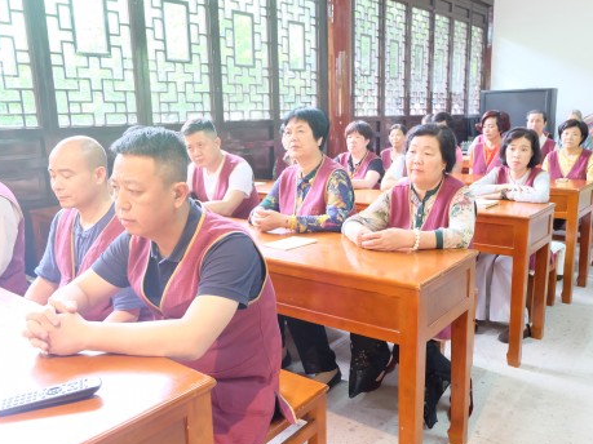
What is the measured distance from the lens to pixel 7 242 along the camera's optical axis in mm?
2126

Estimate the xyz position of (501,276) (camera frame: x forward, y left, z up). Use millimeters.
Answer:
(2918, -1127, -302)

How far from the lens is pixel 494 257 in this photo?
2923 millimetres

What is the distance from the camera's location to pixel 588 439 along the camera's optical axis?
1960mm

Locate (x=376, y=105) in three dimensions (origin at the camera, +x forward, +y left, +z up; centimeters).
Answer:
(583, -87, 128)

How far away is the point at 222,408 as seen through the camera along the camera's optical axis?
1.20 m

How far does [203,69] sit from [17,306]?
3026mm

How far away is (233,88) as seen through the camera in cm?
427

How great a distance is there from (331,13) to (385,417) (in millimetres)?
3863

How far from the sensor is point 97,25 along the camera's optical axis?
11.0ft

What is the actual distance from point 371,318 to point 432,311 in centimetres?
18

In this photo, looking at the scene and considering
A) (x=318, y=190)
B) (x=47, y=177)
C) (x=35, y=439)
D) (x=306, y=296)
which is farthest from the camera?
(x=47, y=177)

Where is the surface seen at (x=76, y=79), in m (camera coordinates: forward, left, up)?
(3.29, 1.36, 0.88)

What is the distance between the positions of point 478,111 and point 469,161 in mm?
3357

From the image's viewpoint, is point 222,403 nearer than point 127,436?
No

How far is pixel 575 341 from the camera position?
9.36 ft

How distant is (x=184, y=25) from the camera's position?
12.6 ft

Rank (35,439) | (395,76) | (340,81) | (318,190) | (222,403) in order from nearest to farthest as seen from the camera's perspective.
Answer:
(35,439), (222,403), (318,190), (340,81), (395,76)

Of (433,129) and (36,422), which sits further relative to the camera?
(433,129)

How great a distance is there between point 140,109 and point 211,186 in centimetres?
99

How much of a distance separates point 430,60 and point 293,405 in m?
6.05

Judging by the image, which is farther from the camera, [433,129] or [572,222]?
[572,222]

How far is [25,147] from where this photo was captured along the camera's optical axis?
3.09 m
